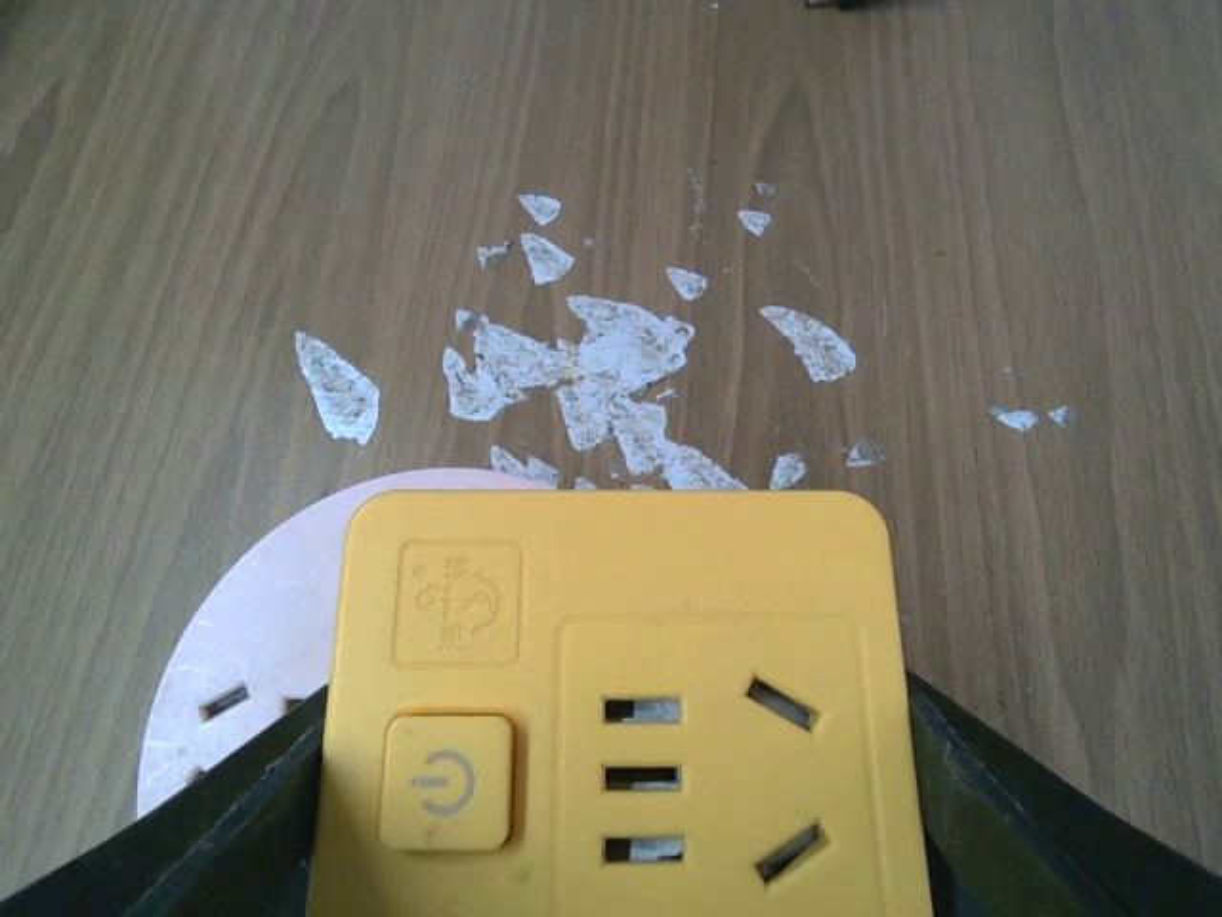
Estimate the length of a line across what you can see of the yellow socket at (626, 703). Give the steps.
True size ≈ 5.8 cm
Opposite edges: (327, 703), (907, 703)
Size in the image = 907 − 327 = 580 px
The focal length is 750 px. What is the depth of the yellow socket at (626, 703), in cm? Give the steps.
Distance = focal length × true size / size in the image = 750 × 5.8 / 580 = 7.5 cm
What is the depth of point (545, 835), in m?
0.07
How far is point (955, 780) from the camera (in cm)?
6.9
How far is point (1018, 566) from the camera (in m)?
0.17
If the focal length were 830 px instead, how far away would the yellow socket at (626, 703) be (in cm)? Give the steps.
Distance = focal length × true size / size in the image = 830 × 5.8 / 580 = 8.3 cm
